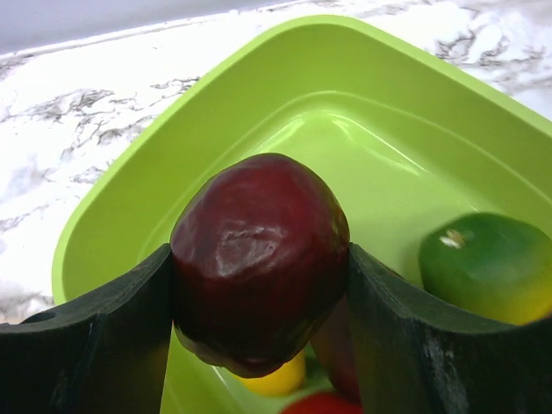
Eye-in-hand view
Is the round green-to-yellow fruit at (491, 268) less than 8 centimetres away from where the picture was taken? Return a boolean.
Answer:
false
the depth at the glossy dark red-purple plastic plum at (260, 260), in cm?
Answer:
roughly 10.6 centimetres
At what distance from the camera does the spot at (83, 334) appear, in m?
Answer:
roughly 0.067 metres
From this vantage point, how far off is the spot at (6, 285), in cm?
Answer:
roughly 31.4 centimetres
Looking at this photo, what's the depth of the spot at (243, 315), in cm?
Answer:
roughly 10.8 centimetres
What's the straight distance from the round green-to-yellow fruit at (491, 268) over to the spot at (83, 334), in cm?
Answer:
roughly 19.0 centimetres
